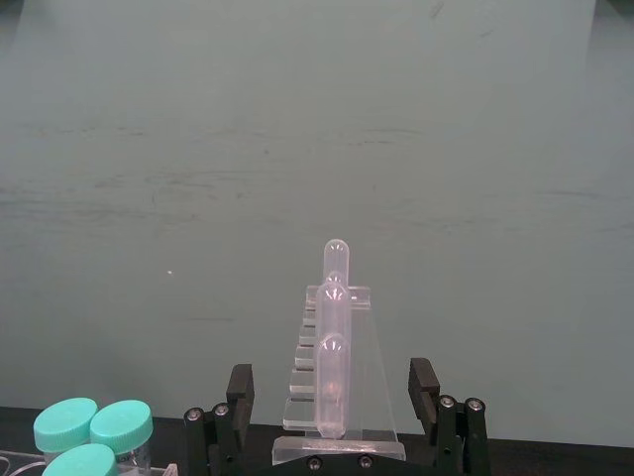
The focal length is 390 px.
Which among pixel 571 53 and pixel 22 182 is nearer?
pixel 571 53

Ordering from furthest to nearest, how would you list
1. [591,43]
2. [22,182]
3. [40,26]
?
1. [22,182]
2. [40,26]
3. [591,43]

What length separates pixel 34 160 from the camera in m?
0.628

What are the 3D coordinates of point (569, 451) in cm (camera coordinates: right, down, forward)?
(24.3, 20.4, 37.0)

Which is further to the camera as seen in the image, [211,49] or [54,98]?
[54,98]

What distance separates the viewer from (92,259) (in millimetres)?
669

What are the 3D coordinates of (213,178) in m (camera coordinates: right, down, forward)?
(-0.161, -0.096, 0.613)

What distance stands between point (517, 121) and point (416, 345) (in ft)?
1.268

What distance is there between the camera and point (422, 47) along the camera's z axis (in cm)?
53.8

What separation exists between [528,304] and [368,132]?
378 mm

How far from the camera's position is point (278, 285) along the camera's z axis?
65.6 cm

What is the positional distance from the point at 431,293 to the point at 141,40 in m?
0.587

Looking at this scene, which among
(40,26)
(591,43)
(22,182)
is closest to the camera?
(591,43)

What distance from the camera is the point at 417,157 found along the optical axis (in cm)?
57.6

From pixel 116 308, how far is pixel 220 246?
0.233 metres

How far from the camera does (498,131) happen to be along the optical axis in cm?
55.9

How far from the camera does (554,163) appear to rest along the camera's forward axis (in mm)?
565

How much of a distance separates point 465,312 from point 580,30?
17.10 inches

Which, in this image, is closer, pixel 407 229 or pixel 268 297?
pixel 407 229

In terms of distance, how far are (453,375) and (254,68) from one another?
59.7cm

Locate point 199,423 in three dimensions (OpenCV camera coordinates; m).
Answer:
(-0.037, 0.059, 0.124)

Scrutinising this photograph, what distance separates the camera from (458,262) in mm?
616

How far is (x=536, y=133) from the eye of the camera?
0.557 metres
